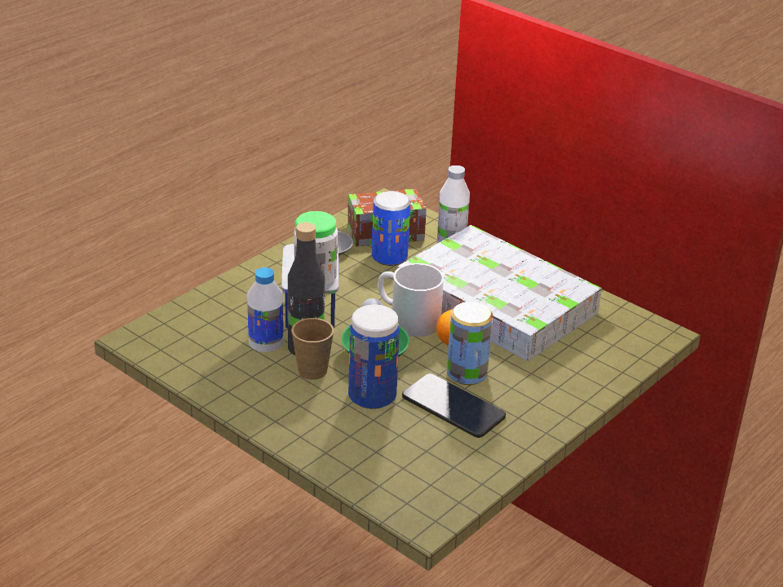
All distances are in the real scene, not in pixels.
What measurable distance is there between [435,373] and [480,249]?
31.7 centimetres

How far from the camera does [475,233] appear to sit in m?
2.448

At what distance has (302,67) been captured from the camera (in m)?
5.155

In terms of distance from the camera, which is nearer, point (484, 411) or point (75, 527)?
point (484, 411)

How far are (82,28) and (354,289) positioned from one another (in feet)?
11.111

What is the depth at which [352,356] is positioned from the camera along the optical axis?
206.1 centimetres

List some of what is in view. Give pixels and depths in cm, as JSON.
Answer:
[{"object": "jar", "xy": [373, 356], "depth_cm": 203.9}, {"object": "can", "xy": [391, 228], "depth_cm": 239.9}]

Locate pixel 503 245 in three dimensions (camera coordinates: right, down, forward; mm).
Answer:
(201, -85, 2417)

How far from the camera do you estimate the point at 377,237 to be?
7.945 feet

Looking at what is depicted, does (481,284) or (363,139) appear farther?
(363,139)

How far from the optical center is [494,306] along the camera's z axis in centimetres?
225.6

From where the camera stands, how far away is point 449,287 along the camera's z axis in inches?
90.50

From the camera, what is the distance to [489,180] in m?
2.798

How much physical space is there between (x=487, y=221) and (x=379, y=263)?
0.468 meters

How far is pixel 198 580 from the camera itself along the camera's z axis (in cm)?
293.6

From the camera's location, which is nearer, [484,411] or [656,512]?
[484,411]

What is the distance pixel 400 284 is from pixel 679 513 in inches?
37.85

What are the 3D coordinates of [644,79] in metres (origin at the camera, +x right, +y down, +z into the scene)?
(0.458, -0.387, 2.440)
